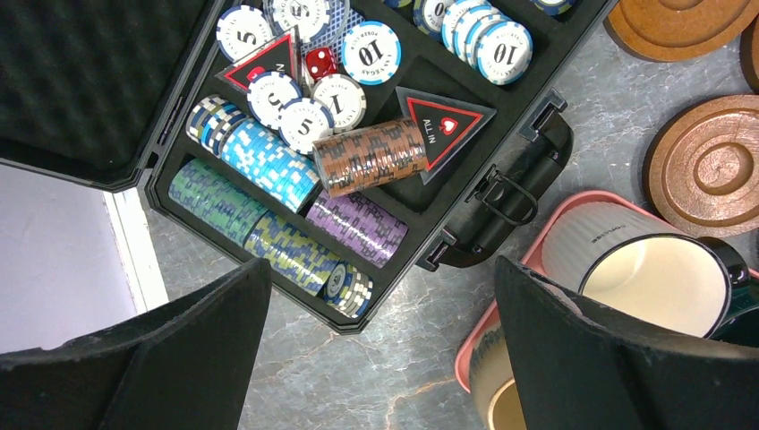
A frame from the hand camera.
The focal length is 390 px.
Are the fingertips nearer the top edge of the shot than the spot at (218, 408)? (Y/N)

Y

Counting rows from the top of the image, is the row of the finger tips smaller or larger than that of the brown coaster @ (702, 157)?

larger

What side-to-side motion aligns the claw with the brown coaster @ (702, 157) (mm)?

right: 248 mm

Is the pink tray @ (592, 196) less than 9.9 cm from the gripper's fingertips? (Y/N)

N

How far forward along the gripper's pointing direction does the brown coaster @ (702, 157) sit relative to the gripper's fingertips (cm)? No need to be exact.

around 14 cm

